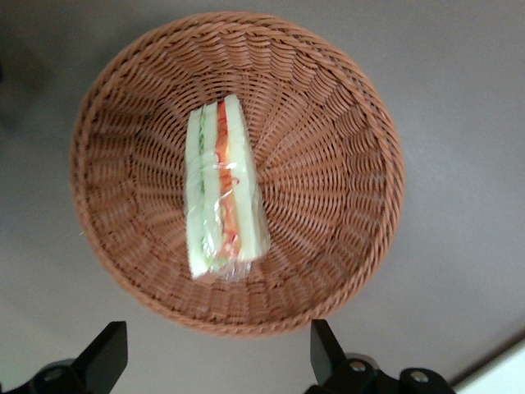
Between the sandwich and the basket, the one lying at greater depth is the basket.
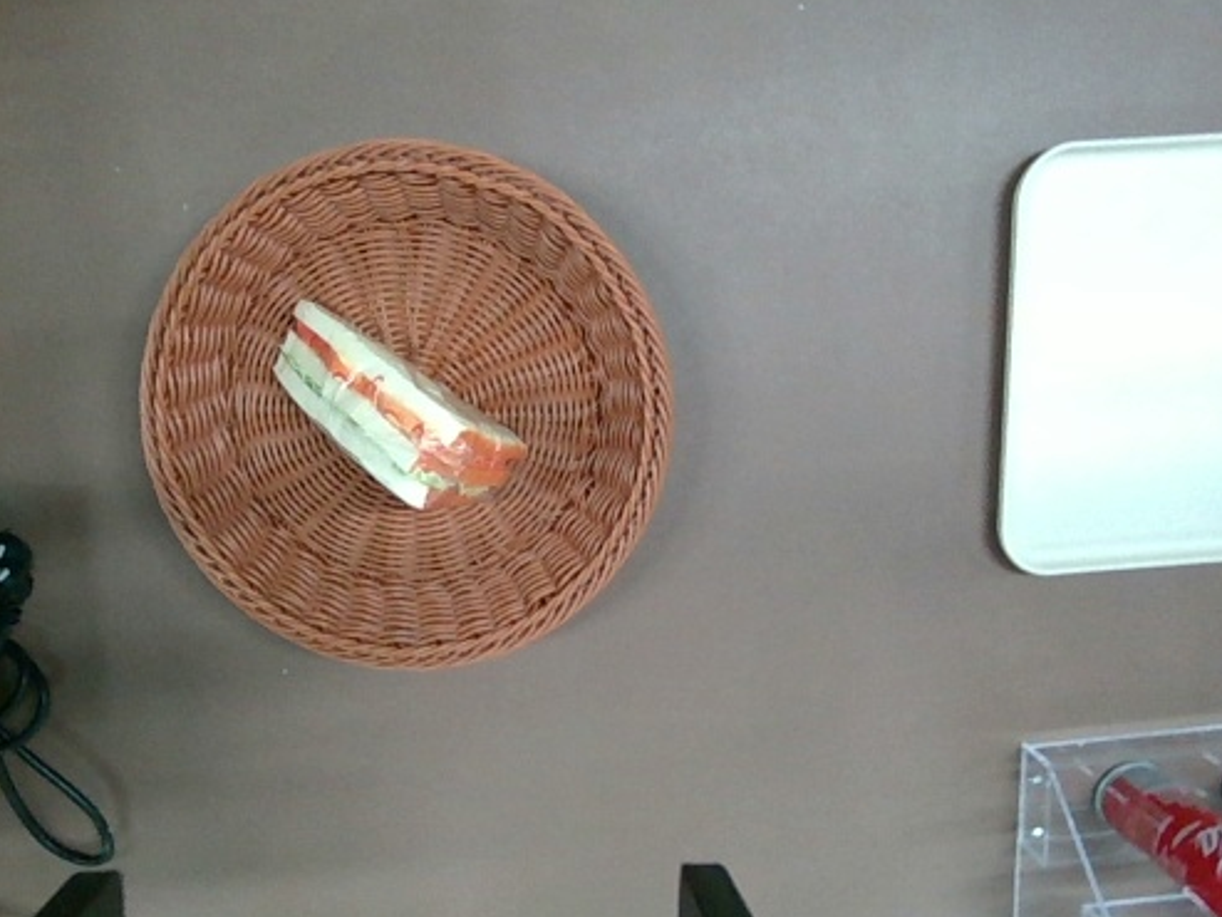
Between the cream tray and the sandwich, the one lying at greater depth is the cream tray.
